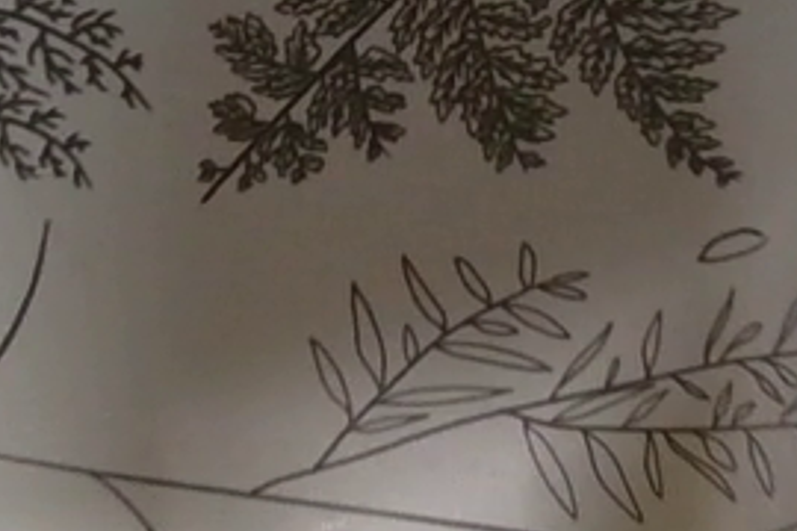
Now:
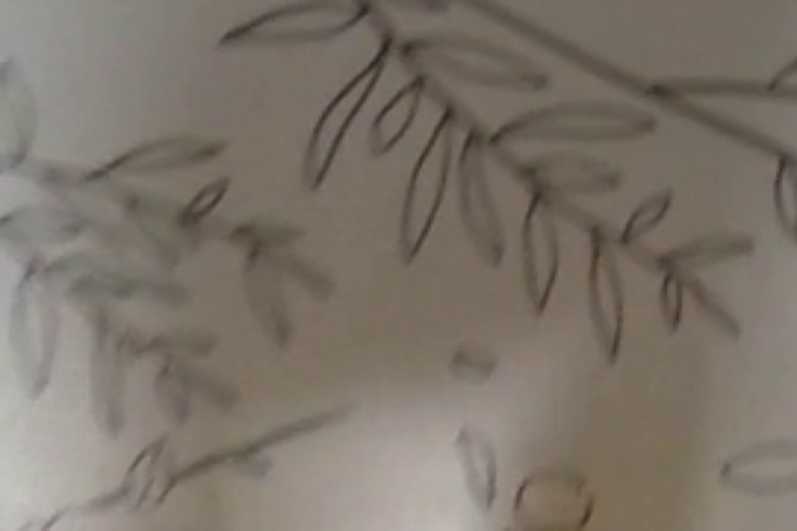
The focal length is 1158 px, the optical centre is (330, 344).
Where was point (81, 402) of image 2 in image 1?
out of view
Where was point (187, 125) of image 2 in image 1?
out of view
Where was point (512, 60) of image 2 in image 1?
out of view
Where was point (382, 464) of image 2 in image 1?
out of view
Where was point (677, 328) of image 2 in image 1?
out of view
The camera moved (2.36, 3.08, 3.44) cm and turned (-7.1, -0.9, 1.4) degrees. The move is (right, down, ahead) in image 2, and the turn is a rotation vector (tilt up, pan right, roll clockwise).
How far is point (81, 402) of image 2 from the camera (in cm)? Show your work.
Match in image 1: out of view, so can't triangulate
Estimated depth ≈ 8.7 cm
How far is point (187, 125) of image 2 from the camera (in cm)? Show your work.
Match in image 1: out of view, so can't triangulate
Estimated depth ≈ 7.5 cm
